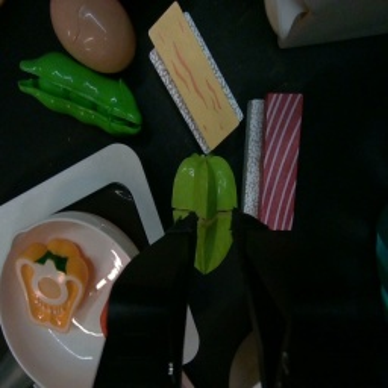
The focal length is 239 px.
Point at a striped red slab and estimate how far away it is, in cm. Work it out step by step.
Position in the image: (275, 161)
Endpoints: (245, 158), (296, 162)
Apparent size = sqrt((296 - 245)^2 + (162 - 158)^2) = 51 px
Actual size ≈ 3.8 cm
Depth = focal length * actual size / apparent size = 239 * 3.8 / 51 = 17.8 cm
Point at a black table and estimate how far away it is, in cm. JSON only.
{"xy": [341, 122], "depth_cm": 19.4}
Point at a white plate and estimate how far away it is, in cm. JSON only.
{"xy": [102, 256], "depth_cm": 18.2}
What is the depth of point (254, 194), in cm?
19.0
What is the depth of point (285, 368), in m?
0.076
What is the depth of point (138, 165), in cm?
17.5
